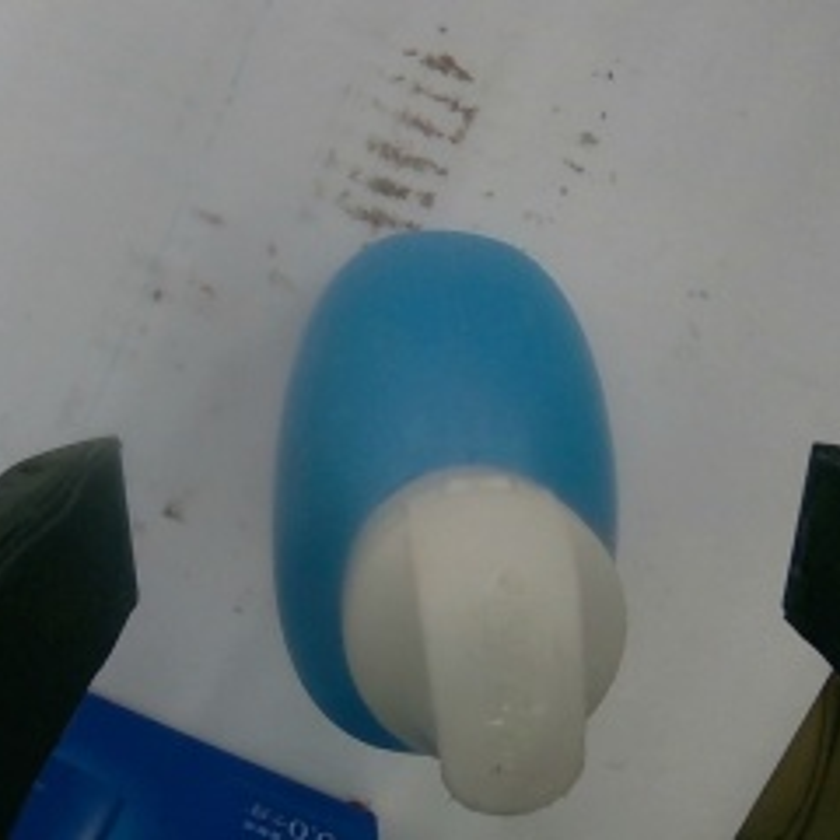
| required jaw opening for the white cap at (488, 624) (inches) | 1.3 |
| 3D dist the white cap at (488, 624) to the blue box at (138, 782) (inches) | 8.3 |
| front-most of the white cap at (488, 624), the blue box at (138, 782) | white cap |
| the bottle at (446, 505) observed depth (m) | 0.087 |
